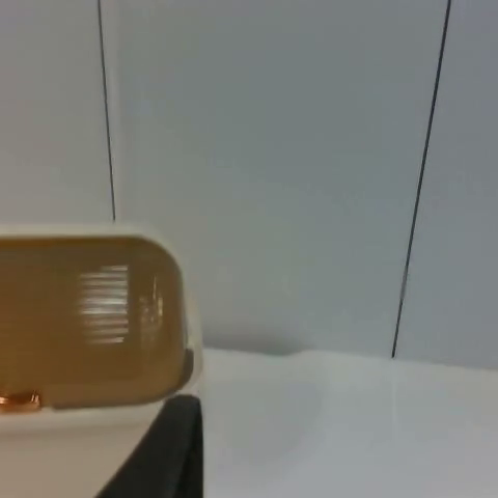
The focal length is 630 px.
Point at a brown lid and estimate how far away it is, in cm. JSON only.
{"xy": [58, 322], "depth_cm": 58.8}
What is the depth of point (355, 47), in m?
0.707
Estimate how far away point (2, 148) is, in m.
0.854
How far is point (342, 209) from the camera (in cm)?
80.4
